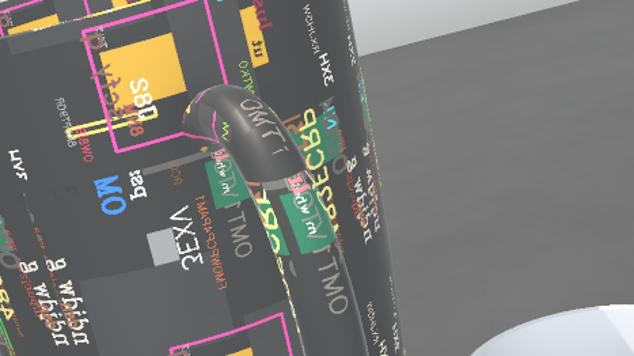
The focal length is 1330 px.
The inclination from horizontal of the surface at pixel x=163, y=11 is 89 deg.
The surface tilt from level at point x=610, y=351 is 86 deg.
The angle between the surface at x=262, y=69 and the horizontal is 88 deg.
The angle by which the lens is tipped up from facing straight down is 75 deg.
